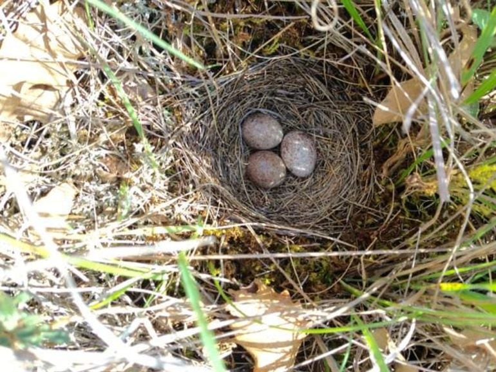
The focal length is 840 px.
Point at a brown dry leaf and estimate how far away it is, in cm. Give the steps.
Position in the image: (416, 87)
Edge pixels: (373, 124), (475, 39)
Span in pixels = √((475 - 373)² + (124 - 39)²) = 133 px
Physical span ≈ 5.2 cm
Depth = focal length · physical span / span in pixels = 840 · 5.2 / 133 = 32.8 cm
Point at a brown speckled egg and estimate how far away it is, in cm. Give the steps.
Position in the image: (299, 153)
Edge pixels: (292, 131), (306, 176)
Span in pixels = √((306 - 292)² + (176 - 131)²) = 47 px
Physical span ≈ 2.2 cm
Depth = focal length · physical span / span in pixels = 840 · 2.2 / 47 = 39.3 cm
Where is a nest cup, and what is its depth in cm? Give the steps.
Position in the image: (294, 111)
Edge pixels: (194, 121), (372, 168)
Span in pixels = √((372 - 194)² + (168 - 121)²) = 184 px
Physical span ≈ 8.4 cm
Depth = focal length · physical span / span in pixels = 840 · 8.4 / 184 = 38.3 cm
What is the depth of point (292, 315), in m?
0.332
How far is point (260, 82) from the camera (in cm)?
38.2
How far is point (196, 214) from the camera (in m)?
0.359
